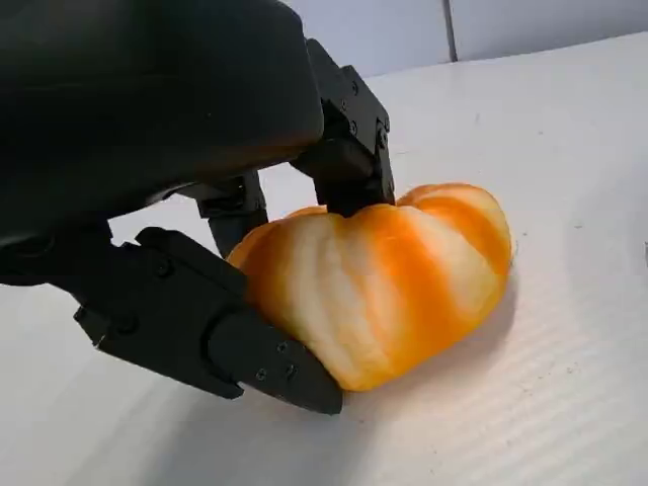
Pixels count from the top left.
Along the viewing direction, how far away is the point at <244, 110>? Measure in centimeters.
The camera is 7.0cm from the point at <244, 110>.
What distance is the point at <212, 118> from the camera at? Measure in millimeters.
About 65mm from the camera.
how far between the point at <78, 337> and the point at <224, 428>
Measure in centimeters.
roughly 13.2cm
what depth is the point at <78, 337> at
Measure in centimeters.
Somewhere near 22.5cm.
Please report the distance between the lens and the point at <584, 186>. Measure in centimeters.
Around 19.8cm.
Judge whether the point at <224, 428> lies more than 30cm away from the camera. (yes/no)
no
